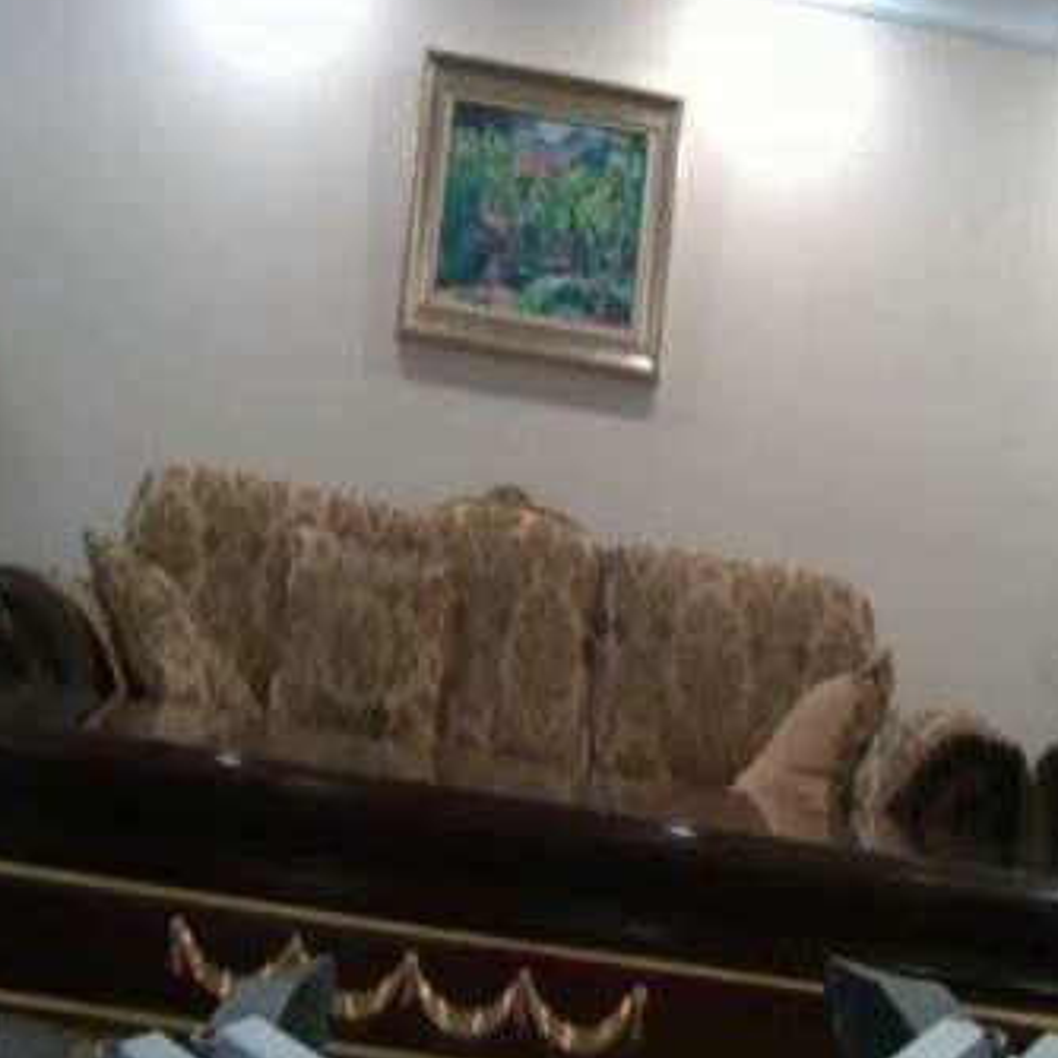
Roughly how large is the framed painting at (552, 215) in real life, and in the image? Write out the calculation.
Actual size ≈ 78.3 cm
Edge pixels: (412, 201), (670, 227)
Apparent size = √((670 - 412)² + (227 - 201)²) = 259 px
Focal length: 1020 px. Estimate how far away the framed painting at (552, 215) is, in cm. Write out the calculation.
Distance = focal length · actual size / apparent size = 1020 · 78.3 / 259 = 308.4 cm
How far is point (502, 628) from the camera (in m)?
2.739
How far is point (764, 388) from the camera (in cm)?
310.3
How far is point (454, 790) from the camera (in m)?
0.963
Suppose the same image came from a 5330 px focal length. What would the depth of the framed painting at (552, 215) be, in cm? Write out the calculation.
Distance = focal length · actual size / apparent size = 5330 · 78.3 / 259 = 1611.3 cm
